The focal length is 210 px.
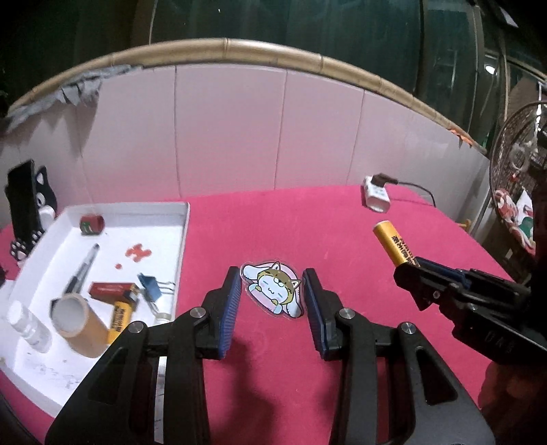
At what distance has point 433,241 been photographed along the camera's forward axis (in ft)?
1.108

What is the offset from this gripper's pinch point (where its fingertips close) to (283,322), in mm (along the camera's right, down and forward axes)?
(14, 67, 71)

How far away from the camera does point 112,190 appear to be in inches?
12.51

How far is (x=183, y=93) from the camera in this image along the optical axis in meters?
0.279

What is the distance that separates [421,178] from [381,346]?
0.782 meters

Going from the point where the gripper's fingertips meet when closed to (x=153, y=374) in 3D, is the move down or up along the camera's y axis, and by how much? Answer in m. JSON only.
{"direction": "down", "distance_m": 0.021}

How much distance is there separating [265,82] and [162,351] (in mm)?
391

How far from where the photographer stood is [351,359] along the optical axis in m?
0.054

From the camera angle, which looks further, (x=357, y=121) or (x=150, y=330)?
(x=357, y=121)

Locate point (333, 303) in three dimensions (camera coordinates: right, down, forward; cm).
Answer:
(2.8, 3.5, 8.7)

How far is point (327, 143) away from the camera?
1.389 ft

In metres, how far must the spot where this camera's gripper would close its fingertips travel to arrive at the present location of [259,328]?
0.095

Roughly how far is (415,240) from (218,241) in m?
0.353

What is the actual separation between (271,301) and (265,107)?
345 millimetres

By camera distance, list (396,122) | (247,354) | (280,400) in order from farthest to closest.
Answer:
1. (396,122)
2. (247,354)
3. (280,400)

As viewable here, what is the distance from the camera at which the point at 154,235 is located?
284 mm

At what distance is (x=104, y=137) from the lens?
260mm

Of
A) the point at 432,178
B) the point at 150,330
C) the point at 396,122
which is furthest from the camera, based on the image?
the point at 432,178

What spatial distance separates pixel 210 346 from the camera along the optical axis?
6.6cm

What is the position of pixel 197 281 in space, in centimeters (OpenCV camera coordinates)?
(-8.6, 6.8, 23.2)

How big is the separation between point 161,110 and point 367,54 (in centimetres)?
63.0

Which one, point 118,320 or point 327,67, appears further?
point 327,67

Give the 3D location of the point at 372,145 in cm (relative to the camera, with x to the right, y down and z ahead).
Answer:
(25.8, -20.0, 46.5)

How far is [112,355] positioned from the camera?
1.83 inches

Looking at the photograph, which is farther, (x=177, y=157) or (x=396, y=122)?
(x=396, y=122)

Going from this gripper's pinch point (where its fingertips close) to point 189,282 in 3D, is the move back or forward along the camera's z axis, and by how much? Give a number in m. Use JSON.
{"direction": "forward", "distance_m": 0.099}

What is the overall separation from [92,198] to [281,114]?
0.410 metres
